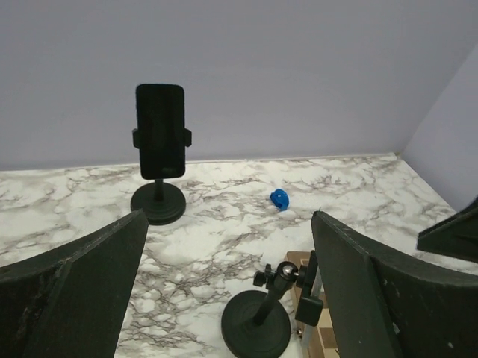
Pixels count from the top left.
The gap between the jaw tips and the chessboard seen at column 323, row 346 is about 39.4 centimeters.
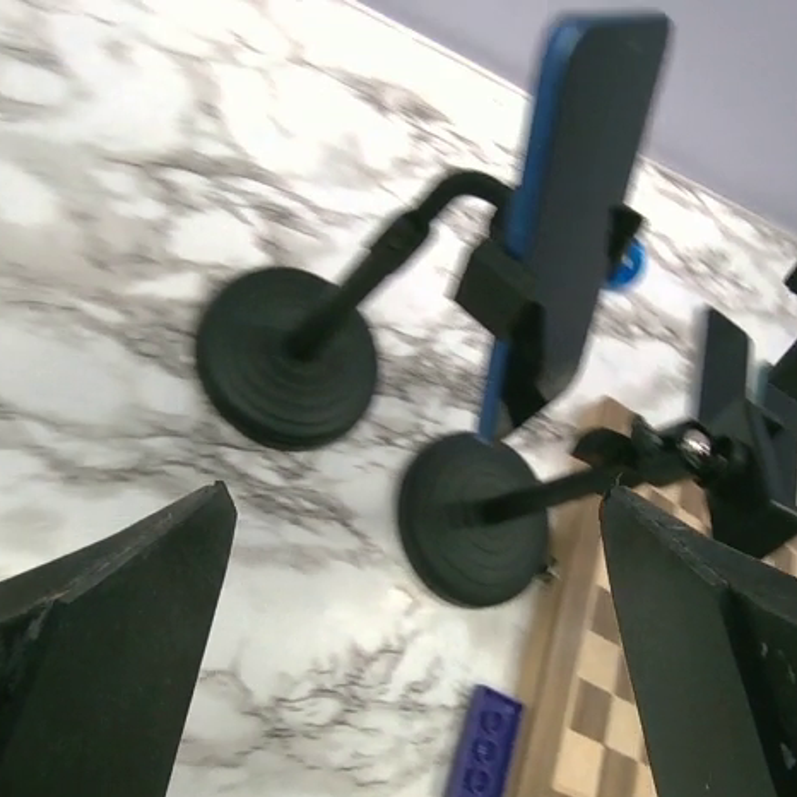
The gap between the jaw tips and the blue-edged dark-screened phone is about 13.4 centimeters.
